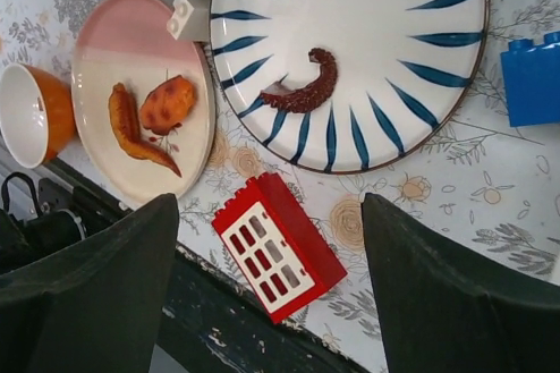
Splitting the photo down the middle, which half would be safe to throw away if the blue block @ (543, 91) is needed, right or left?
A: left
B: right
A
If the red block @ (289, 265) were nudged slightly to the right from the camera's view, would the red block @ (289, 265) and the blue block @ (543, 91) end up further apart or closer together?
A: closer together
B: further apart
A
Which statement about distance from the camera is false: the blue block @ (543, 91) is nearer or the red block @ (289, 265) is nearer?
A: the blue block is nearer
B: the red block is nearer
B
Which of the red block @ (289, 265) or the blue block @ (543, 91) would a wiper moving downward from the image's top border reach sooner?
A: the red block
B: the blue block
B
